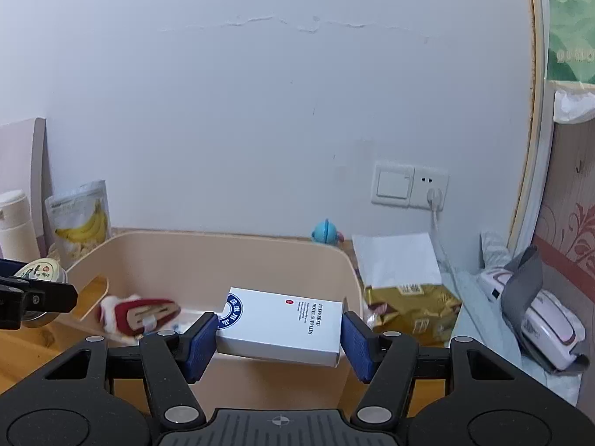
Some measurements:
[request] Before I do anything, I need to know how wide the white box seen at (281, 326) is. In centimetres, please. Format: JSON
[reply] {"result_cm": 2.8}
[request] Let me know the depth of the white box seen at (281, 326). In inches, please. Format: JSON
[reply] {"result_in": 5.0}
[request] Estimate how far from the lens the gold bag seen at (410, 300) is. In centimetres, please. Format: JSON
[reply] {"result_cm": 36.4}
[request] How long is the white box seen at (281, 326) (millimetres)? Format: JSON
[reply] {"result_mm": 50}
